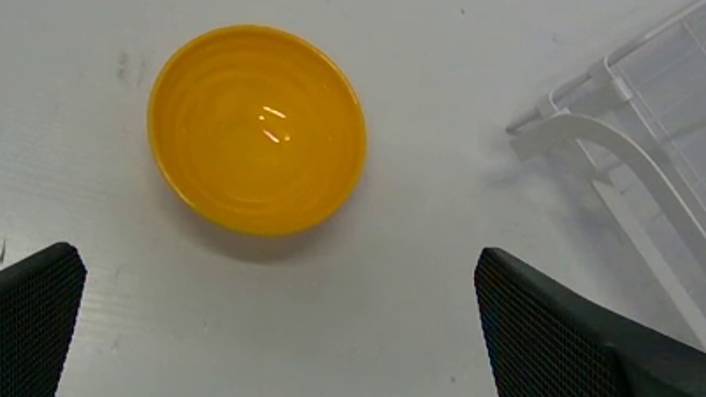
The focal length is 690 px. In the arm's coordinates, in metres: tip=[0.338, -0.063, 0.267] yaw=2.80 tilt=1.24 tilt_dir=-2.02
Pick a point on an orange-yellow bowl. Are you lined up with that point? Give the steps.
Orange-yellow bowl: at (257, 120)
Spot straight below the gripper: (151, 358)
Error right in the picture ≈ 0.048 m
Error up in the picture ≈ 0.140 m
Picture right, in the arm's axes = (cos(yaw), sin(yaw)) = (cos(2.80), sin(2.80)) = (-0.942, 0.335)
Picture up, in the arm's axes = (-sin(yaw), cos(yaw)) = (-0.335, -0.942)
Move = error right × picture right + error up × picture up = 0.048 × (-0.942, 0.335) + 0.140 × (-0.335, -0.942) = (-0.092, -0.116) m
Goal = tip + move = (0.338, -0.063) + (-0.092, -0.116) = (0.246, -0.179) m
Distance to move = √((-0.092)² + (-0.116)²) = 0.148 m
Lined up (within 0.02 m)? 0.148 ≥ 0.02, so no
